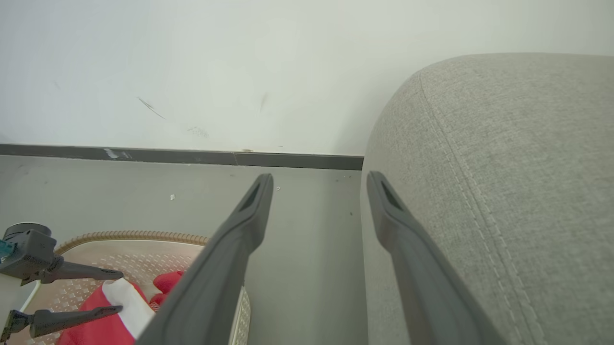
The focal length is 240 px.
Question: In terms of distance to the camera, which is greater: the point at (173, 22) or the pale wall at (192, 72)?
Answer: the pale wall at (192, 72)

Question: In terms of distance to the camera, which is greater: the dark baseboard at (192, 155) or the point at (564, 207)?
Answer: the dark baseboard at (192, 155)

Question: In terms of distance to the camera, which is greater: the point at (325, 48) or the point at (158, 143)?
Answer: the point at (158, 143)

